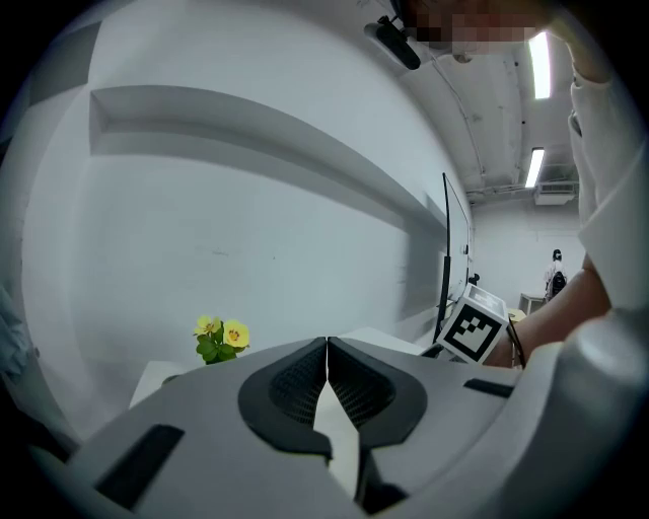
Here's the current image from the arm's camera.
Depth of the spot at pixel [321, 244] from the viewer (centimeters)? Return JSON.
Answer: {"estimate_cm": 62.7}
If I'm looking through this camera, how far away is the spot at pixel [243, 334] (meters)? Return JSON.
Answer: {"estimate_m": 0.266}
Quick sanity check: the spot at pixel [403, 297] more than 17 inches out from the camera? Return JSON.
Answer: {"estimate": true}
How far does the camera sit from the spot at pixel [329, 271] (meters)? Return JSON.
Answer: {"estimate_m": 0.653}
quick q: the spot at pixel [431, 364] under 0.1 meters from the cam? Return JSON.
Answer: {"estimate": true}
